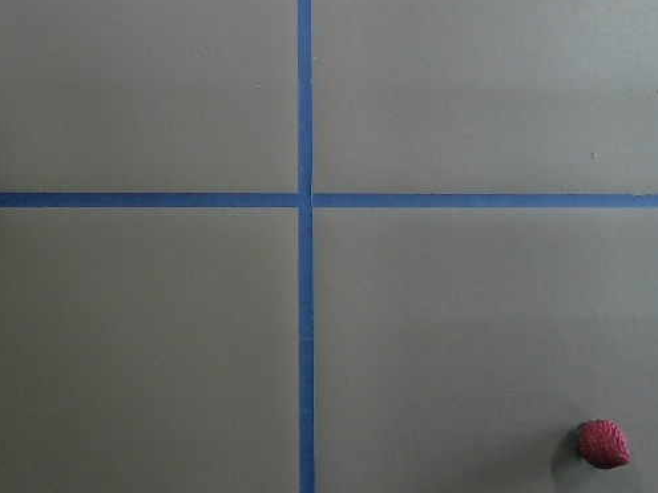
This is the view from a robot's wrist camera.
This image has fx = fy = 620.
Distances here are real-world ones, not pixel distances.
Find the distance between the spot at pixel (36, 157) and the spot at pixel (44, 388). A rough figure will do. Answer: 0.15m
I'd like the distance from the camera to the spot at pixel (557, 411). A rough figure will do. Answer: 0.42m
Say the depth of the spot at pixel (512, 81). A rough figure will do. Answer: 0.44m
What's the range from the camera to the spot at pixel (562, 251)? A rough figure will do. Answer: 0.43m
